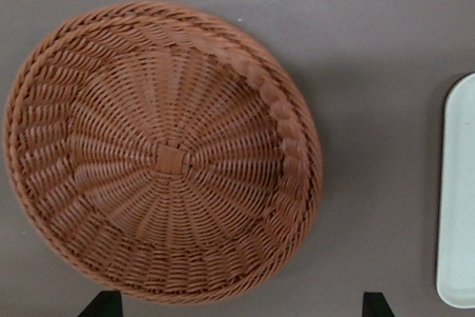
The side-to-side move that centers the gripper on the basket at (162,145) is 3.9 inches left.
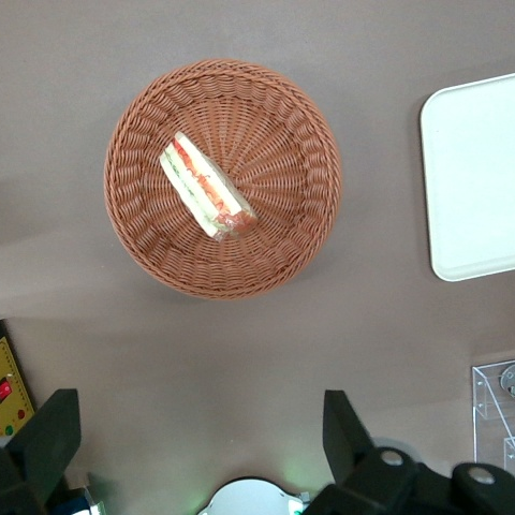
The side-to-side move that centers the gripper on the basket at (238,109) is 0.7 inches right.
